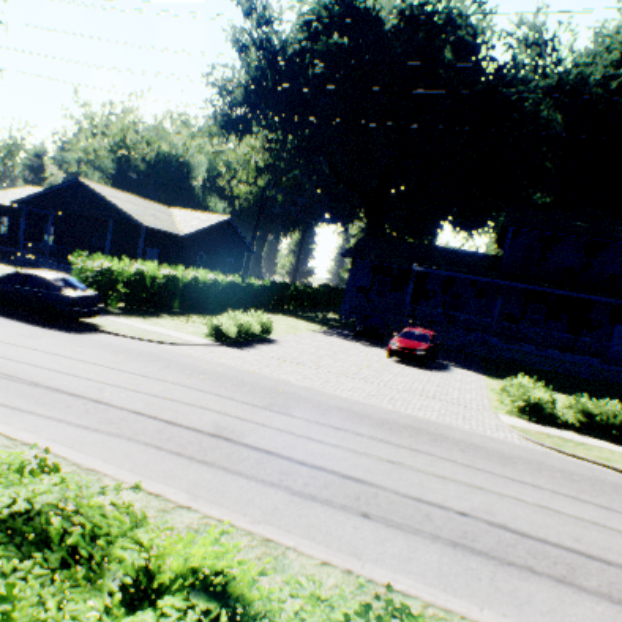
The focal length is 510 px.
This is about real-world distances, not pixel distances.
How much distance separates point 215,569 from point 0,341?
13103 millimetres

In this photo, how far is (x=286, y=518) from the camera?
21.8 ft

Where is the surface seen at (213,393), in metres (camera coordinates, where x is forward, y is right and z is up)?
(12.11, -2.40, -2.06)

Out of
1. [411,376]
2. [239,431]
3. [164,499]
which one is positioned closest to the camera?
[164,499]

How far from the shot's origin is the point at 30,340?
45.1 feet

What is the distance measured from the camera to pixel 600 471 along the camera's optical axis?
12.5m

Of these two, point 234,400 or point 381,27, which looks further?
point 381,27

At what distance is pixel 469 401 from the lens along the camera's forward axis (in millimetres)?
18283

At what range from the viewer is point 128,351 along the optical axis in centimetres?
1491

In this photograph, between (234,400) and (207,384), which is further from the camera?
(207,384)

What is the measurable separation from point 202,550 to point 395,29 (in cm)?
5296

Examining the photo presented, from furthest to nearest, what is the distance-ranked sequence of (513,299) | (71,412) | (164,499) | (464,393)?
(513,299), (464,393), (71,412), (164,499)

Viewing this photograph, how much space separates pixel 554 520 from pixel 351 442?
3.82 meters

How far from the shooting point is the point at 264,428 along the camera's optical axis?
33.7ft

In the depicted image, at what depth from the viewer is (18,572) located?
2121 mm

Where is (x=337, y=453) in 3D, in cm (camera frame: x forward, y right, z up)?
(966, 49, -278)

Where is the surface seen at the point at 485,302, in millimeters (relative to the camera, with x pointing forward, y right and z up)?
(35286, 11514, 427)

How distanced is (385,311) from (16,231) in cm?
3064

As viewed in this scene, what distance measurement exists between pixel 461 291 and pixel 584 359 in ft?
29.7

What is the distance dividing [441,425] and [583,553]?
6071 millimetres

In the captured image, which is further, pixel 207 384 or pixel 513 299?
pixel 513 299

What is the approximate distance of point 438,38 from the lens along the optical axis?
47086mm

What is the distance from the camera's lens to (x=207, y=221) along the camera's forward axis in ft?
125
